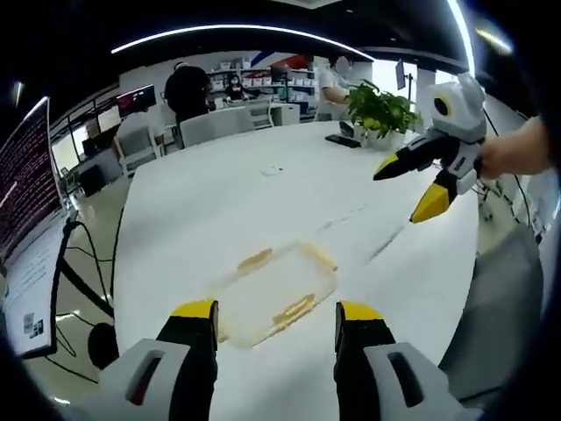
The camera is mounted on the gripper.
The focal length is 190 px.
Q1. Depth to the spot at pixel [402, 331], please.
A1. I'd say 17.4 cm.

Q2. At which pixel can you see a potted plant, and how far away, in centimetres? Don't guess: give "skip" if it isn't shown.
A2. [377, 107], 62.7 cm

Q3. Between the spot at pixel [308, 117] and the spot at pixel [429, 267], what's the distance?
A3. About 509.2 cm.

